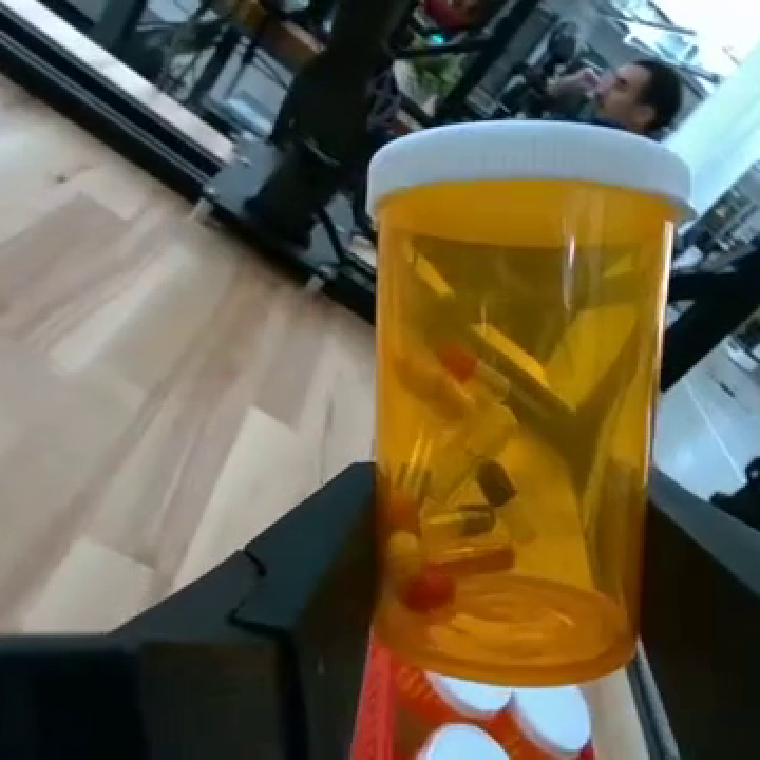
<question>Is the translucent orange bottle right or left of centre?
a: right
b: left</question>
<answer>a</answer>
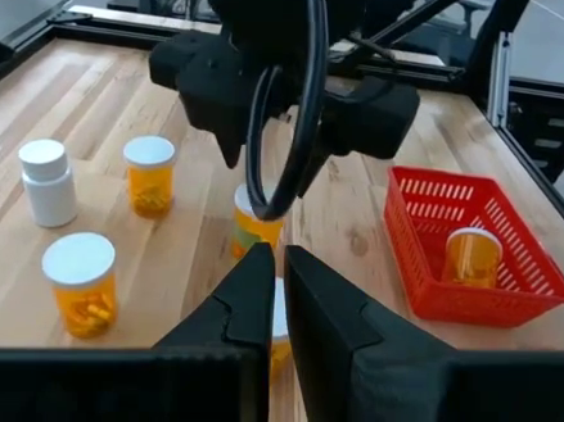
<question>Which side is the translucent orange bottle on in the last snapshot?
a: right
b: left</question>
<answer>b</answer>
